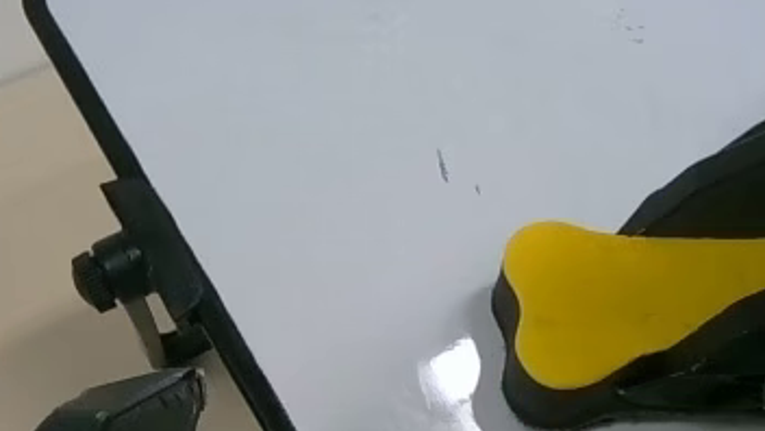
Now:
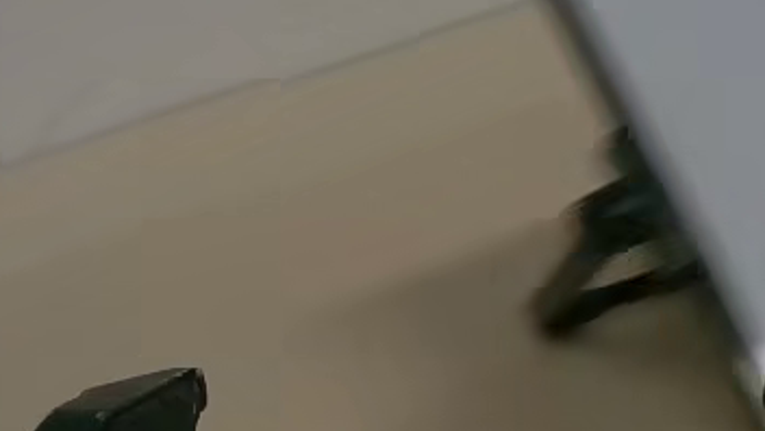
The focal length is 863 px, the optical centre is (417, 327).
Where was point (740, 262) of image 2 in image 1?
[246, 320]
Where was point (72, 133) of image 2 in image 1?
out of view
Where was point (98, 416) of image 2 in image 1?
on the gripper
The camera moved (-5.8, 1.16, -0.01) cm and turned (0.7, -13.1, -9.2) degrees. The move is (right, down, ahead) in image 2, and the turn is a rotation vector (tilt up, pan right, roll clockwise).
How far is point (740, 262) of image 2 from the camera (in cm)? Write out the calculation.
Match in image 1: (246, 320)
Lens distortion: small
With the camera's turn undone = (246, 320) rotated by (-0.7, 13.1, 9.2) degrees = (447, 320)
Shift in x = 447 - 740 = -293 px
Pixels from centre = 447 - 417 = 30 px
Depth = (focal length * move right - pixels from centre * move ahead) / shift = (863 * (-5.8) - 30 * (-0.01)) / (-293) = (-5005.4 - (-0.3)) / (-293) = -5005.1 / (-293) = 17.1 cm
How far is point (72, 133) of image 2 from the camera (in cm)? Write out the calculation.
Match in image 1: out of view, so can't triangulate
Depth by eye ≈ 41.5 cm
